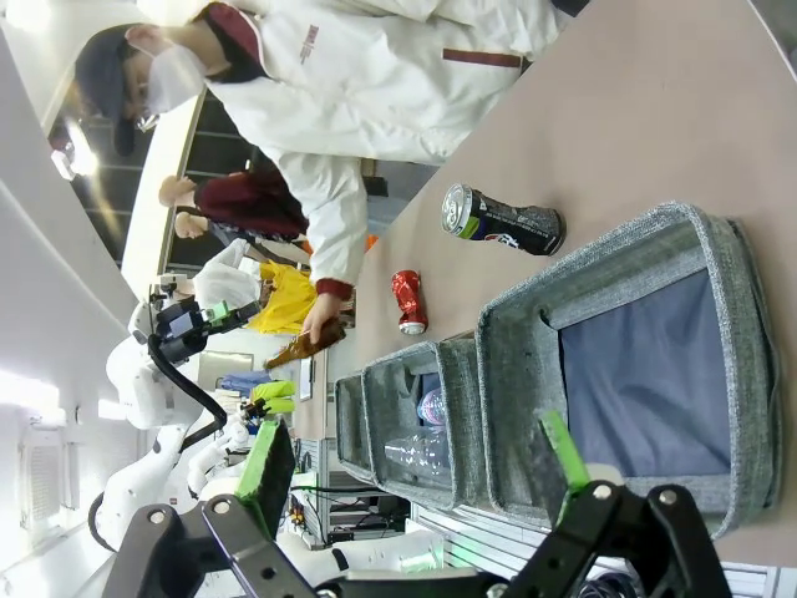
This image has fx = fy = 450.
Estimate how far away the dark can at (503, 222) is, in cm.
50.4
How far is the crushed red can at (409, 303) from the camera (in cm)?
86.5
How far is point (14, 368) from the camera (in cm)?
195.0
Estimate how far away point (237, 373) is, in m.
5.654
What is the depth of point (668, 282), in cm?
33.1
